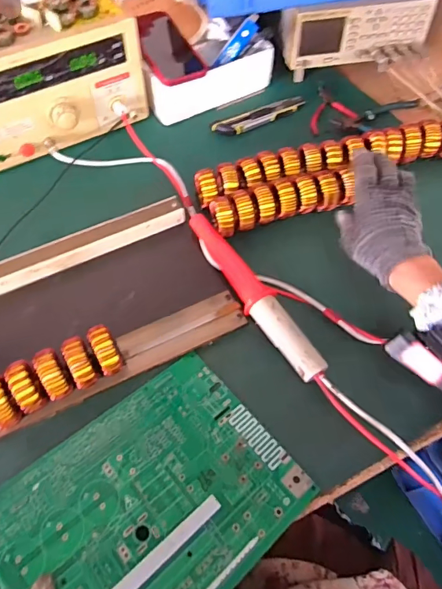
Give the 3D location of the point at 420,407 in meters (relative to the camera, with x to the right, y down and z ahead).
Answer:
(0.204, 0.115, 0.477)

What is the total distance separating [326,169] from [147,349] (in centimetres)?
34.2

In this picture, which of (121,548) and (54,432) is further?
(54,432)

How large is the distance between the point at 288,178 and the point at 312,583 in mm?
468

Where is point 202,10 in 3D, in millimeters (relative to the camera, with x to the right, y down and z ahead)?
(-30, -441, 633)

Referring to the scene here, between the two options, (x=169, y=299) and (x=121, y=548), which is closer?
(x=121, y=548)

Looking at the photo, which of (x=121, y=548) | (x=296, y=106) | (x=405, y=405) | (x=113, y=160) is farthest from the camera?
(x=296, y=106)

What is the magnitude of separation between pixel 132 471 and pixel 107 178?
39.5cm

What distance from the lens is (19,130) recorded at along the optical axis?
0.59m

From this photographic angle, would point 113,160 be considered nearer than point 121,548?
No

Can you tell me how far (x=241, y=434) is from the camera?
0.44m

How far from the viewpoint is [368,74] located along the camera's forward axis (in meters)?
0.76

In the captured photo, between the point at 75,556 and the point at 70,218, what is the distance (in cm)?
39.7

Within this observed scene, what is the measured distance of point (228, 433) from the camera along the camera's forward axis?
0.44 meters

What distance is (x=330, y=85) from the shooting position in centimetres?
73.5

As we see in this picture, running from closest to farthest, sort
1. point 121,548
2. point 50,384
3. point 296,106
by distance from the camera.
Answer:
point 121,548
point 50,384
point 296,106

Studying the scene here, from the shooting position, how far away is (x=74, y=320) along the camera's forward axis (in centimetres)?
49.4

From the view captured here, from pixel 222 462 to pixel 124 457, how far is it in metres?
0.09

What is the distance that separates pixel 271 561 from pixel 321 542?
2.39 inches

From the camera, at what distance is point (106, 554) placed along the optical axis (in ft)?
1.18

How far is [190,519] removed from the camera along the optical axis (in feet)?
1.27

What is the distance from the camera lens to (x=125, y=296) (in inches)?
20.20

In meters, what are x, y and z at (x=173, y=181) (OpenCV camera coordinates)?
(-0.070, -0.166, 0.611)
